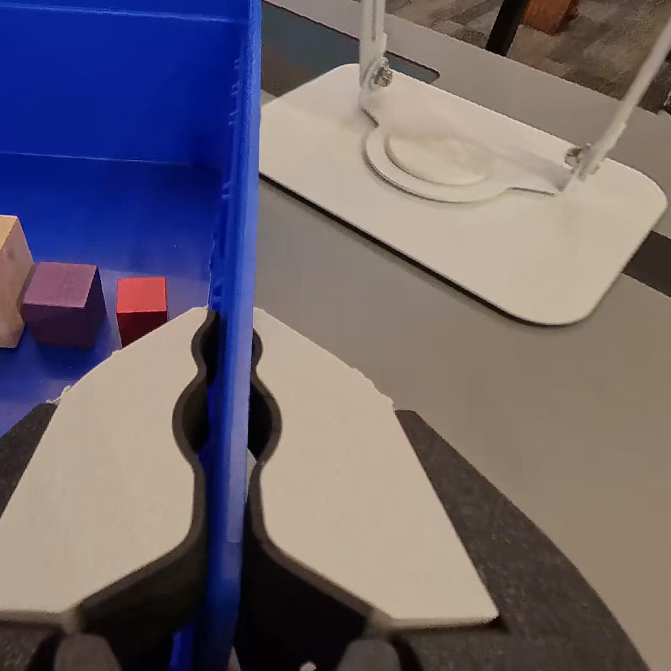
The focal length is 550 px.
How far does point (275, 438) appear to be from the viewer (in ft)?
0.29

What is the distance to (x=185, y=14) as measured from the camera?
0.845 feet

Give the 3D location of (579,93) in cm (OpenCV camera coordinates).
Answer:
(16.8, -17.2, 44.9)

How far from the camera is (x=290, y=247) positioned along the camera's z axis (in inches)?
11.24

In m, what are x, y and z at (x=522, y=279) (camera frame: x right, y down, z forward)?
(0.086, -0.026, 0.293)

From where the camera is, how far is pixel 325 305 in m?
0.26

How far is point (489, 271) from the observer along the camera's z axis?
0.29 metres

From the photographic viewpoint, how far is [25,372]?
20.1cm

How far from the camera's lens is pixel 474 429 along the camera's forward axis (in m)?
0.23

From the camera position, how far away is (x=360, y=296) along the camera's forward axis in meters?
0.27

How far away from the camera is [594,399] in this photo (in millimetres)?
256

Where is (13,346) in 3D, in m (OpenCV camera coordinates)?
(-0.134, 0.005, 0.206)
